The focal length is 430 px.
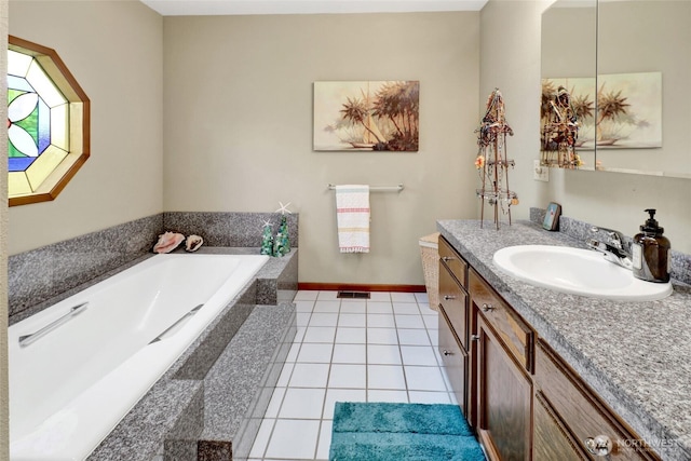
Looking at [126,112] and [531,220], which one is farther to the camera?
[126,112]

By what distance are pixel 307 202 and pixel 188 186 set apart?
1.07 meters

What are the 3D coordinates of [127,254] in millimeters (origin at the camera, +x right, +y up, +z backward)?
(-1617, -177, -3232)

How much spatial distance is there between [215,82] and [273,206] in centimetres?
119

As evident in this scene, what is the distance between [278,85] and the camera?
149 inches

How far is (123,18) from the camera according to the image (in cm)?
316

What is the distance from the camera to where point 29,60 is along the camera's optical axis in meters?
2.34

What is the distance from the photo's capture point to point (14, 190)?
7.27 feet

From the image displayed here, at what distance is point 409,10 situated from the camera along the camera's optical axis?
3650 mm

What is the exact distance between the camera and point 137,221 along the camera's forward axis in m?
3.40

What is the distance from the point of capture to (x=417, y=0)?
3.48 m

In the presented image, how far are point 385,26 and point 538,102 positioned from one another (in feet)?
5.79

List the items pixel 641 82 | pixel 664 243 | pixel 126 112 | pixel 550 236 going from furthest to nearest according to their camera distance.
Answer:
pixel 126 112 > pixel 550 236 > pixel 641 82 > pixel 664 243

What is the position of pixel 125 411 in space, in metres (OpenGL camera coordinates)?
(-0.63, -0.52, -1.25)

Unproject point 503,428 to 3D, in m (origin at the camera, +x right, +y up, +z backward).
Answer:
(0.51, -0.64, -1.40)

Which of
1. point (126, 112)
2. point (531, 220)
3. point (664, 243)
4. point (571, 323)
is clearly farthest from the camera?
point (126, 112)

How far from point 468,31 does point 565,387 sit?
3.47 meters

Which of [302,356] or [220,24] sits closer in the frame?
[302,356]

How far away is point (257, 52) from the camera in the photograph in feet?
12.4

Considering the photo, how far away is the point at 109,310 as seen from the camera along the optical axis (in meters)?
2.46

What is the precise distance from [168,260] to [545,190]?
2.59 m

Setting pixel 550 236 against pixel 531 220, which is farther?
pixel 531 220

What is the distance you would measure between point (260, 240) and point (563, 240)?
258 cm
